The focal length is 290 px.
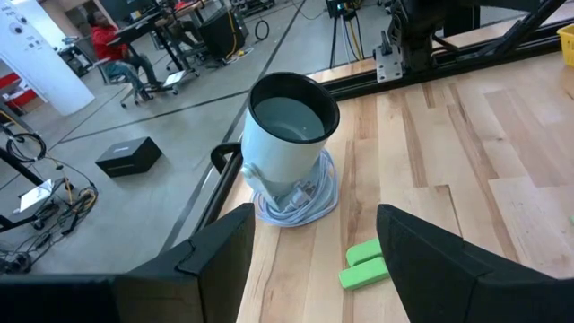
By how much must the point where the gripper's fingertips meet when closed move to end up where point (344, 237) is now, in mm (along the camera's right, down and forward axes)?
(62, 77, 271)

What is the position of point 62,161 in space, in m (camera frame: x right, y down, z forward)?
(-2.782, -0.029, 3.518)

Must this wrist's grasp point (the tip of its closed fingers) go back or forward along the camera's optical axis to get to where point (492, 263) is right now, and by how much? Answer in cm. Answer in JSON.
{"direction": "back", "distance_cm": 4.7}

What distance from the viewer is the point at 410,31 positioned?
52.1 centimetres

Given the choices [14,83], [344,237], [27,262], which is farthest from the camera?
[14,83]

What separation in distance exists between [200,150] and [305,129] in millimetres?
2381

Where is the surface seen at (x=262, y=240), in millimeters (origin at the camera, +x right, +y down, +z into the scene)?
(-40, 112, 430)

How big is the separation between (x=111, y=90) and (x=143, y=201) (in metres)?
3.851

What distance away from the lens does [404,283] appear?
86 mm

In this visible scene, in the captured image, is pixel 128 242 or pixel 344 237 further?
pixel 128 242

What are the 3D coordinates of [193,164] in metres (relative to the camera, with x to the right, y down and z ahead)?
(-0.831, 0.003, 2.508)

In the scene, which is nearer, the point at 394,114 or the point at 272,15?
the point at 394,114

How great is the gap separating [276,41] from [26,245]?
12.035 feet

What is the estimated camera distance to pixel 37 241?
95.69 inches

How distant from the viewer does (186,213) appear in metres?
2.045

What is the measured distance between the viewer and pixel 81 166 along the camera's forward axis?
3260 mm

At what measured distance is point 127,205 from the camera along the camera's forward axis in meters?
2.398

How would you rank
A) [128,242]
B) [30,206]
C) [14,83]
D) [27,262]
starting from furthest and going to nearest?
1. [14,83]
2. [30,206]
3. [27,262]
4. [128,242]

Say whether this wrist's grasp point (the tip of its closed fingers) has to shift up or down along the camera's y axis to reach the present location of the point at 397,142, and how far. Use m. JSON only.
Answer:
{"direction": "up", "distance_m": 0.055}

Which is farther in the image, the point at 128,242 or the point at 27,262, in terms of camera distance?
the point at 27,262

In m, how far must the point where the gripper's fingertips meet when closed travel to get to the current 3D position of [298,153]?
0.226

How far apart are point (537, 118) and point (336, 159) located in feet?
0.955

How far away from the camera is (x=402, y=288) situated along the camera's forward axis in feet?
0.287

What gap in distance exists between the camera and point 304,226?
42.0 centimetres

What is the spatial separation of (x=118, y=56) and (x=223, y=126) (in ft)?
6.633

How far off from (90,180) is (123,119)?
4.150 feet

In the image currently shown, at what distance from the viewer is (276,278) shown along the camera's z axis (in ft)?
1.228
